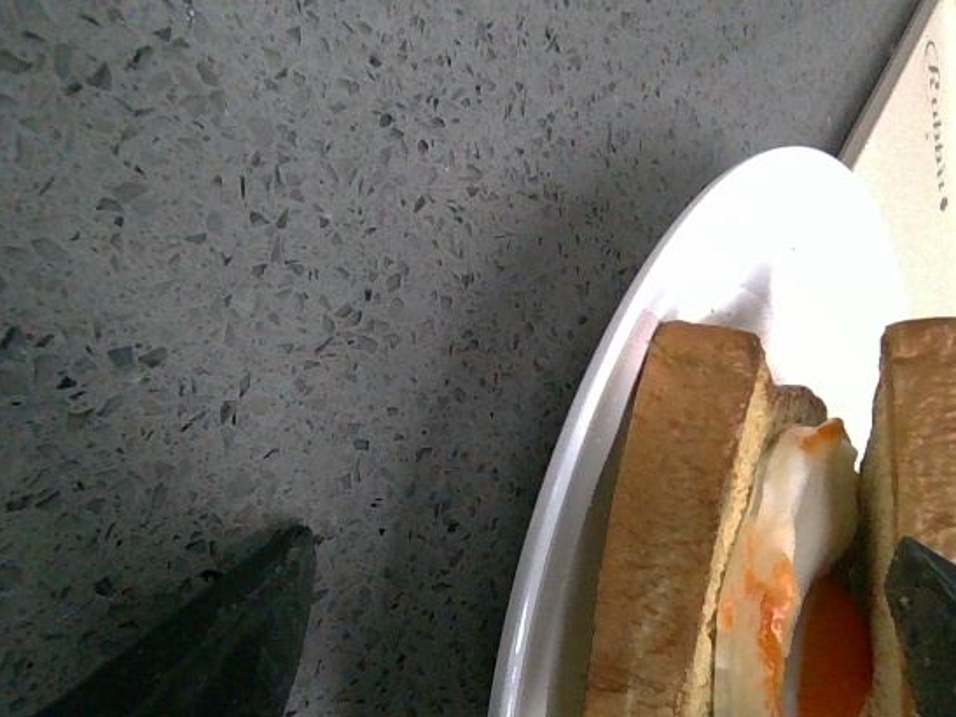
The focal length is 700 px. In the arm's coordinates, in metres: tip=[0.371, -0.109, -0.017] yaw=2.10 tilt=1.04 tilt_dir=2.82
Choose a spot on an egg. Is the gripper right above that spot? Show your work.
Egg: at (792, 597)
Going straight down, the gripper lands at: (445, 543)
Error right in the picture ~ 0.044 m
Error up in the picture ~ -0.008 m
Picture right, in the arm's axes = (cos(yaw), sin(yaw)) = (cos(2.10), sin(2.10)) = (-0.505, 0.863)
Picture up, in the arm's axes = (-sin(yaw), cos(yaw)) = (-0.863, -0.505)
Move = error right * picture right + error up * picture up = 0.044 * (-0.505, 0.863) + (-0.008) * (-0.863, -0.505) = (-0.015, 0.042) m
Target = tip + move = (0.371, -0.109) + (-0.015, 0.042) = (0.356, -0.067) m
Distance to move = sqrt((-0.015)**2 + 0.042**2) = 0.045 m
Lined up (within 0.02 m)? 0.045 >= 0.02, so no
